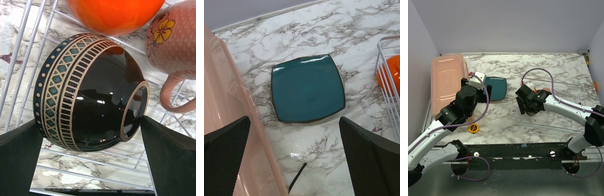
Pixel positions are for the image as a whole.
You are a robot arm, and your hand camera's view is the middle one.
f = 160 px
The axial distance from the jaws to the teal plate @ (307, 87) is 0.22 m.
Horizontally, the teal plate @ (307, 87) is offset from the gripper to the right.
